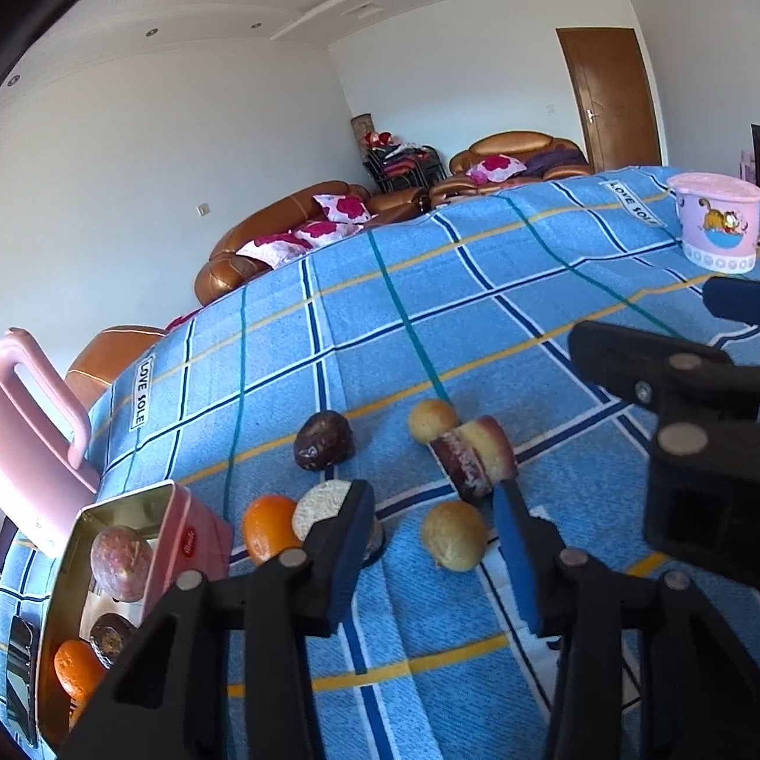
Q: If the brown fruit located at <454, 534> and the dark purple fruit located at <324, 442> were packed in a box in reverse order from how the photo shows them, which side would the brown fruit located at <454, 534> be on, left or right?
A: left
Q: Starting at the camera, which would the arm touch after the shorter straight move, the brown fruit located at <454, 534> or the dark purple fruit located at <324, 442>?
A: the brown fruit
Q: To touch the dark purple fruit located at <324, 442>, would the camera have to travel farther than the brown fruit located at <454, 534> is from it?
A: yes
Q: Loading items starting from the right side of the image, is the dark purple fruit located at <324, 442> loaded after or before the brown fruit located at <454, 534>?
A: after
